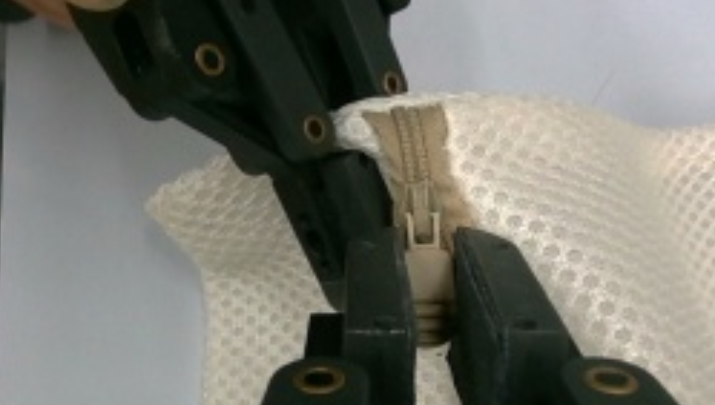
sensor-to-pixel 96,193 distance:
0.176 m
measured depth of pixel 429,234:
0.104 m
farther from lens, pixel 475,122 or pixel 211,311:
pixel 211,311
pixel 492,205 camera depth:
0.109 m
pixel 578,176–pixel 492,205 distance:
0.039 m
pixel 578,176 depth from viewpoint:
0.138 m
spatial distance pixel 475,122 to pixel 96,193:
0.113 m
